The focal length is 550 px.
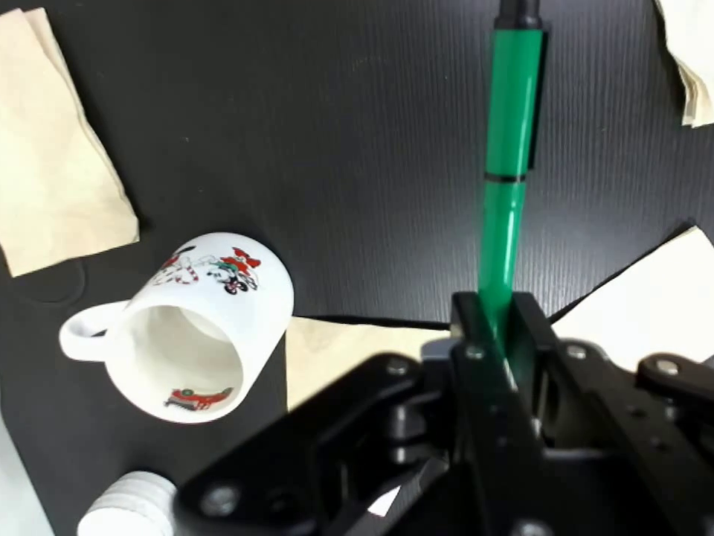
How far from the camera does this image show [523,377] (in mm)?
145

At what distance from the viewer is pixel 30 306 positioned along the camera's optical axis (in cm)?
45.3

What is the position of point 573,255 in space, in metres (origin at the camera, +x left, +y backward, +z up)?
(-0.156, -0.385, 0.009)

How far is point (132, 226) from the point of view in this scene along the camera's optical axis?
408 millimetres

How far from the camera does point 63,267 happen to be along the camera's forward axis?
1.425 feet

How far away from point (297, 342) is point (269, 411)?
76mm

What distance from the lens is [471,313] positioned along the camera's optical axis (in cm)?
15.0

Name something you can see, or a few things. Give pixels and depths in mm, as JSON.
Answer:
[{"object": "green pen", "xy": [513, 105], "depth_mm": 139}]

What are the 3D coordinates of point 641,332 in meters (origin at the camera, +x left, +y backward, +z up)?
(-0.216, -0.402, -0.049)

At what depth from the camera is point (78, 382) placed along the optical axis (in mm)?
482

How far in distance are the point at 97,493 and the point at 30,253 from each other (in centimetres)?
25.2

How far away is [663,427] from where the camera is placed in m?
0.09

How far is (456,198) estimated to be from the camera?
0.38 m

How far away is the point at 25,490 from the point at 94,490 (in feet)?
0.27

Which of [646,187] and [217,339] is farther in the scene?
[217,339]

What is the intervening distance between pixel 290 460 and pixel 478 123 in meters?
0.31

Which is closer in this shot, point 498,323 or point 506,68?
point 506,68

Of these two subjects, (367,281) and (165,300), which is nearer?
(165,300)
